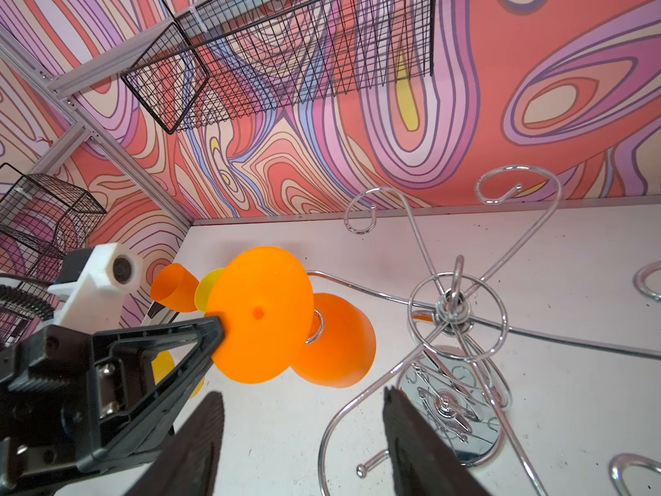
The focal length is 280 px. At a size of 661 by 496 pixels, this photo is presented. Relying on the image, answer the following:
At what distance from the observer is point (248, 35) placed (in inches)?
17.78

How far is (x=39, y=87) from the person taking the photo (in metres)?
0.548

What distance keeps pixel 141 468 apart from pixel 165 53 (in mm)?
745

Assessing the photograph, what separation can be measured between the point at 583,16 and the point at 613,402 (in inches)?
17.78

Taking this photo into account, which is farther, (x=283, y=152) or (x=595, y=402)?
(x=283, y=152)

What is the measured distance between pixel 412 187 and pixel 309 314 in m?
0.541

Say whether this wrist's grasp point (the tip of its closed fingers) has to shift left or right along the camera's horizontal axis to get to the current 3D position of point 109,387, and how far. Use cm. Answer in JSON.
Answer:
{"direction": "left", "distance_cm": 11.4}

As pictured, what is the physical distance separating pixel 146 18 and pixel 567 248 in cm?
81.3

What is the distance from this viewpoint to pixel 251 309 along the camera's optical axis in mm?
166

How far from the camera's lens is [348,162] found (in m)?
0.621

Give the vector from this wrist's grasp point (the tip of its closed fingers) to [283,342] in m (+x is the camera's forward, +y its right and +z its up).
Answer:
(0.061, -0.015, 0.001)

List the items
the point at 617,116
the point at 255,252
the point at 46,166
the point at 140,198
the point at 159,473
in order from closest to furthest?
the point at 159,473 → the point at 255,252 → the point at 617,116 → the point at 46,166 → the point at 140,198

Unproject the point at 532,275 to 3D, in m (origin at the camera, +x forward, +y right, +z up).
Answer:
(0.511, 0.335, -0.043)

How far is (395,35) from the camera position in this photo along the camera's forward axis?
42.3cm

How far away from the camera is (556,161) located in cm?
53.1

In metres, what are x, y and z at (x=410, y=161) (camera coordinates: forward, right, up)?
(0.588, 0.158, 0.165)

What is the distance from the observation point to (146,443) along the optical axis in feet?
0.493

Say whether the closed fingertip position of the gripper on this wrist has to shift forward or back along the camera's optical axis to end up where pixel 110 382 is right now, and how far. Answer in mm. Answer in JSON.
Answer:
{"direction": "forward", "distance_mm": 54}

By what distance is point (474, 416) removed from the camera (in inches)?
16.78

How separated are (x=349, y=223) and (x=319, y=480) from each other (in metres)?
0.475

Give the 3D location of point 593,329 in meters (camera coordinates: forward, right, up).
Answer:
(0.448, 0.373, -0.109)

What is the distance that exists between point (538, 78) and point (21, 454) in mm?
629

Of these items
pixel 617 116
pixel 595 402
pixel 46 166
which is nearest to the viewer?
pixel 595 402

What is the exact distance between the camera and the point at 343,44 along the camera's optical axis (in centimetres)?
44.2

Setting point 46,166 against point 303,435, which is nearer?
point 303,435

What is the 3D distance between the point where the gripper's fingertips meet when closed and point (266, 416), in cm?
48.8
